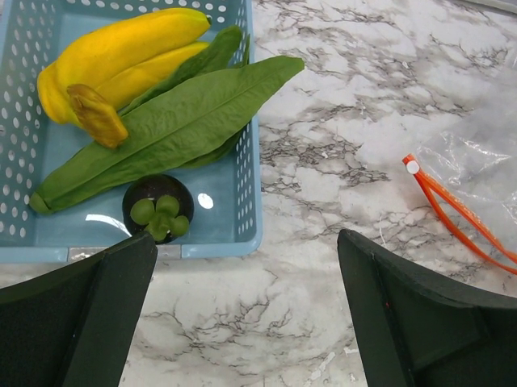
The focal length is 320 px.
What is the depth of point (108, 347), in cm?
10.2
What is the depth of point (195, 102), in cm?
27.9
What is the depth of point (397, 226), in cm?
38.6
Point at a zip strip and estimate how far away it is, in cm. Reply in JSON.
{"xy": [430, 185], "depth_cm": 37.8}
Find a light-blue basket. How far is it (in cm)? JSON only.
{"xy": [38, 28], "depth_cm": 31.0}
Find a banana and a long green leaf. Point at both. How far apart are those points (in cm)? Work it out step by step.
Banana: at (135, 43), depth ≈ 29.6 cm
Long green leaf: at (183, 124), depth ≈ 27.8 cm
Gap across the image ≈ 9.5 cm
Depth gap = 29.6 - 27.8 = 1.8 cm
Total distance = √(gap across the image² + depth gap²) = √(9.5² + 1.8²) = 9.7 cm
